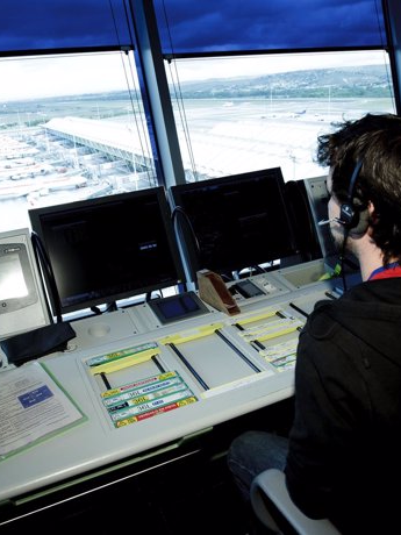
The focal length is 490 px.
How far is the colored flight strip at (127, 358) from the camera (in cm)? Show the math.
Edges: (88, 369), (158, 348)
Physical span: about 25.4 cm
Span in the image = sqrt((158 - 88)^2 + (369 - 348)^2) = 73 px
Distance from the camera = focal length * physical span / span in the image = 490 * 25.4 / 73 = 170.5 cm
